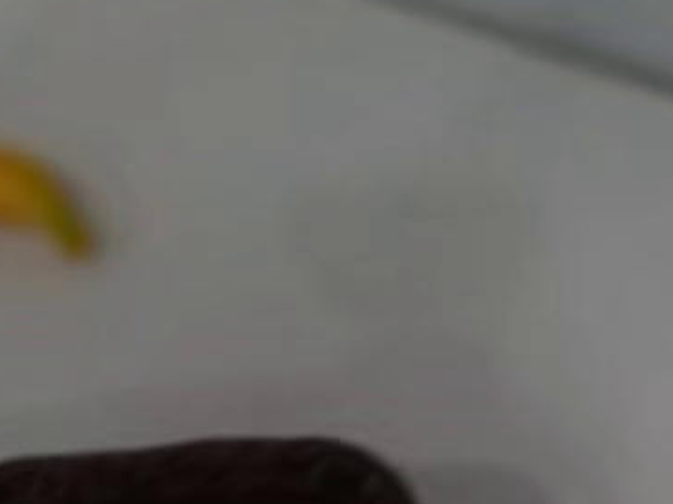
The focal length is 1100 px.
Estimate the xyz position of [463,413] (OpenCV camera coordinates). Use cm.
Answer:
(4.8, 6.1, 41.3)

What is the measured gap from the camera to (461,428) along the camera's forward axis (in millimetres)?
410

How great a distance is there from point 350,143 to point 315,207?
0.109 ft

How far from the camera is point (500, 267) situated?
436 mm

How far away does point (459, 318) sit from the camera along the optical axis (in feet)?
1.412

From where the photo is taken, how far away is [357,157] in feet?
1.535

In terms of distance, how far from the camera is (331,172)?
0.467 metres

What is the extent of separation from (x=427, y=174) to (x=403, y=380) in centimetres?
9.0

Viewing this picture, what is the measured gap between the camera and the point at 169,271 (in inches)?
17.80

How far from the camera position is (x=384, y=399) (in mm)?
419

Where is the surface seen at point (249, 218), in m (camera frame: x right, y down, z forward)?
(-0.036, -0.014, 0.461)

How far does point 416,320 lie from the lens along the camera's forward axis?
0.433m

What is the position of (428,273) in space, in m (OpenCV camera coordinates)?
(0.037, 0.008, 0.441)

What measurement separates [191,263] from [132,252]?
0.080ft

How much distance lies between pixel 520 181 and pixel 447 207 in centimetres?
3.2

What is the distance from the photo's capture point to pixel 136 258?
0.456 meters
